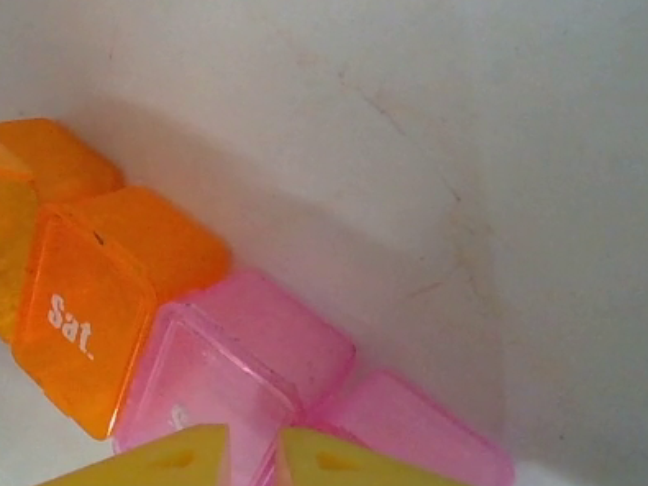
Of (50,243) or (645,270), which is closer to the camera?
(645,270)

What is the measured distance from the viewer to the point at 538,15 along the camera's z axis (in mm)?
82

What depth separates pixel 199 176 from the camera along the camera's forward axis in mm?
115

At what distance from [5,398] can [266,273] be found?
0.102m

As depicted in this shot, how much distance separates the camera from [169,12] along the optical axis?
0.108 meters

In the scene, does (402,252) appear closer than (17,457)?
Yes

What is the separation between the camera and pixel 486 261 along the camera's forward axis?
0.309ft

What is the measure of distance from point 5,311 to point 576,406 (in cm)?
9.9

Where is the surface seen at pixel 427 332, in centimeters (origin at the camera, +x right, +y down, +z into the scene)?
(1.5, 1.4, 10.2)

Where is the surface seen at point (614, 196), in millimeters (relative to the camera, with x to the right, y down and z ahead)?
(36, -6, 84)

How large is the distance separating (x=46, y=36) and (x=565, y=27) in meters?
0.097

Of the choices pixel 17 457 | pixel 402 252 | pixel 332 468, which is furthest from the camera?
pixel 17 457

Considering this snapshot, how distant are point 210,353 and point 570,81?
0.202 feet

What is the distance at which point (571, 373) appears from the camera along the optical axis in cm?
9.3

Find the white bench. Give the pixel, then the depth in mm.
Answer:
(465,77), 88 mm

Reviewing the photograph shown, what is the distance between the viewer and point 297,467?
0.256ft

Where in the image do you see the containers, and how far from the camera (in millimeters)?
(243, 348), 96 millimeters

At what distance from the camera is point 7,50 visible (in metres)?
0.131

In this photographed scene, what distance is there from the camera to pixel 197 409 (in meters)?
0.100
